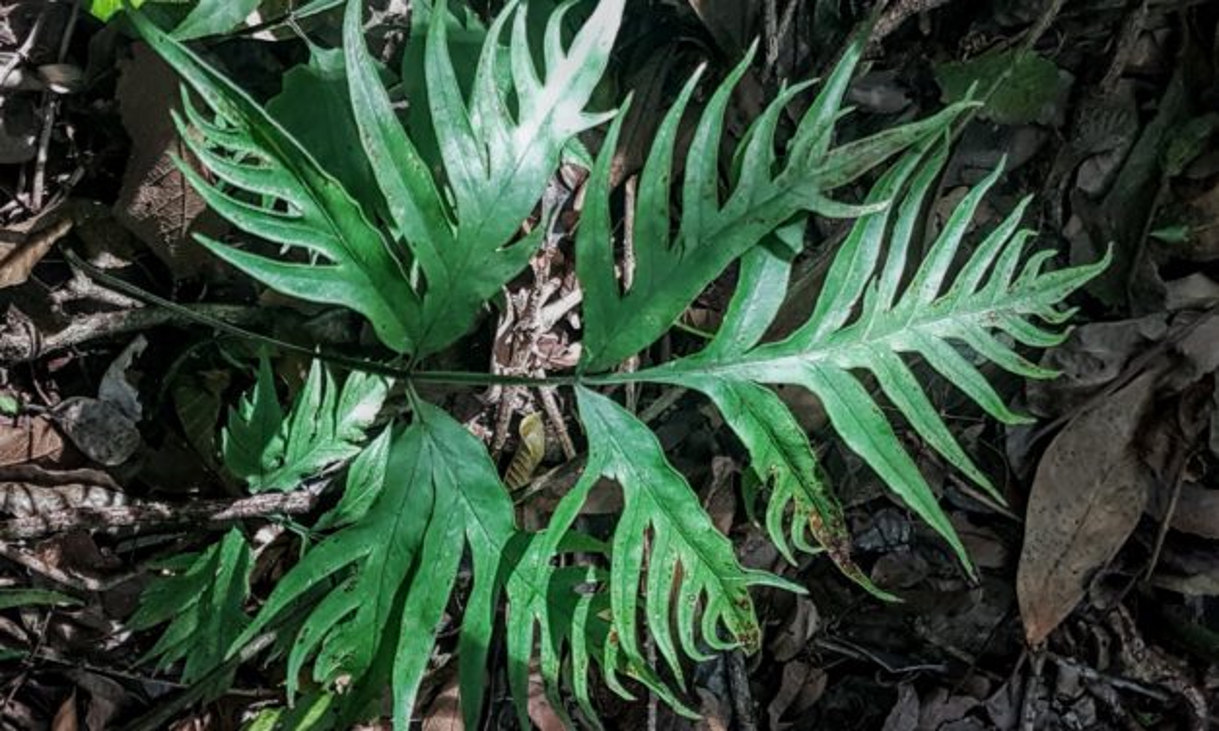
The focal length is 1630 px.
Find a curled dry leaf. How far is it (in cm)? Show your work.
Position in the image: (1081, 506)
Edges: (1029, 642), (1144, 374)
Span in the image = sqrt((1144 - 1029)^2 + (642 - 374)^2) = 292 px
True span ≈ 8.5 cm
Distance from the camera = focal length * true span / span in the image = 1630 * 8.5 / 292 = 47.4 cm
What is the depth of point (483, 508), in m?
0.347
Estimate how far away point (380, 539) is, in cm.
34.5
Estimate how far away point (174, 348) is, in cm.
42.6
